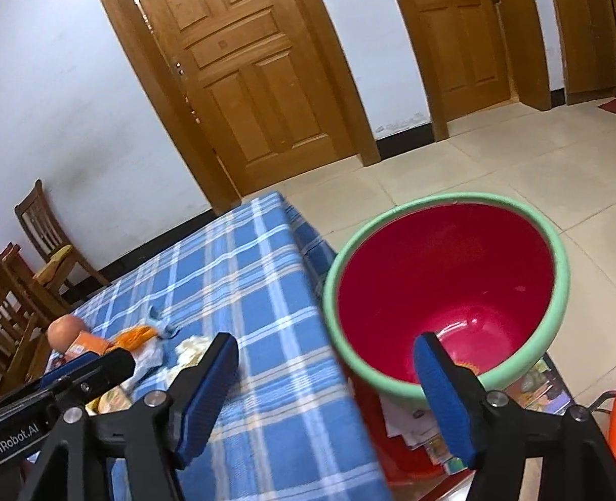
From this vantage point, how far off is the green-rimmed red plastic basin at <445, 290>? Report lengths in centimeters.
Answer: About 43.4 centimeters.
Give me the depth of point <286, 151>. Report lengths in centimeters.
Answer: About 182.6 centimeters.
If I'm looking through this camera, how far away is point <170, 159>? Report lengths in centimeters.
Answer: About 153.3 centimeters.
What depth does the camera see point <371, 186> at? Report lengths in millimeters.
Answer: About 1503 millimeters.
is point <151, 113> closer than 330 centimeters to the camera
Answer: Yes.
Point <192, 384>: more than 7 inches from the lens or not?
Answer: No.
